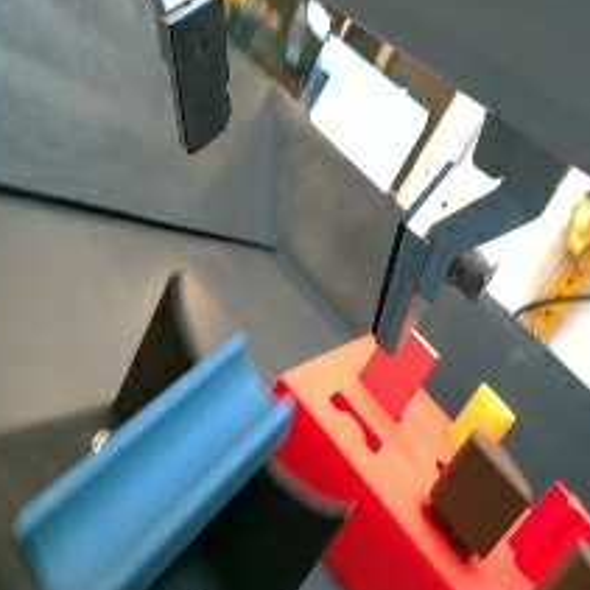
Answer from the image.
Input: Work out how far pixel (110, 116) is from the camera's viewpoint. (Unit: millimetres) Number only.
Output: 395
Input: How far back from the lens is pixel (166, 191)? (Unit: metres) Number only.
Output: 0.453
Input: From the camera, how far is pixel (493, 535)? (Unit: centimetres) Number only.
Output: 25.8
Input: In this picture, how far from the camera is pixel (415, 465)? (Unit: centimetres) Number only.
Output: 31.9
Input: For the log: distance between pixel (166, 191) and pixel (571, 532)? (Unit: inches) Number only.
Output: 16.1
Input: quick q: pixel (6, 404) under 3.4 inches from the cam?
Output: No.
